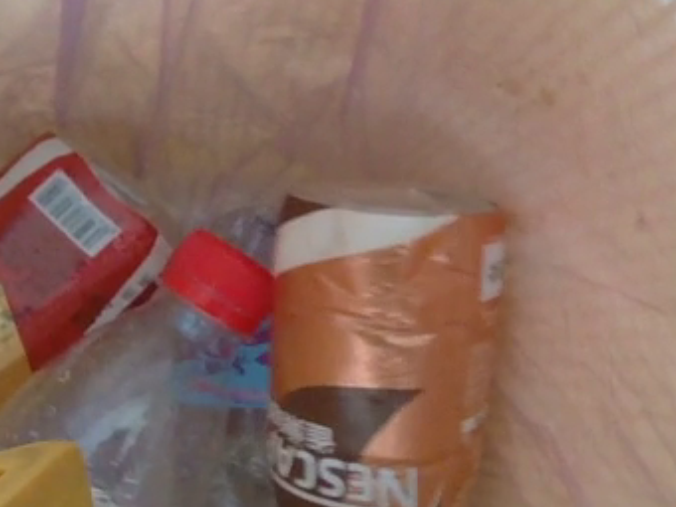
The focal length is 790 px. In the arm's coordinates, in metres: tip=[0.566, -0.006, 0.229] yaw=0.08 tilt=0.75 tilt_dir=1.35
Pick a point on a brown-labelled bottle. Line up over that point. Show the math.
Brown-labelled bottle: pixel (376, 460)
Going straight down, the gripper lands at: (271, 428)
Gap right in the picture: about 0.023 m
Gap up in the picture: about -0.007 m
Picture right, in the arm's axes = (cos(yaw), sin(yaw)) = (cos(0.08), sin(0.08)) = (0.997, 0.080)
Picture up, in the arm's axes = (-sin(yaw), cos(yaw)) = (-0.080, 0.997)
Move = gap right * picture right + gap up * picture up = 0.023 * (0.997, 0.080) + (-0.007) * (-0.080, 0.997) = (0.023, -0.005) m
Goal = tip + move = (0.566, -0.006) + (0.023, -0.005) = (0.589, -0.011) m
Length of the move = sqrt(0.023^2 + (-0.005)^2) = 0.024 m
Lined up before moving (within 0.02 m)? 0.024 >= 0.02, so no
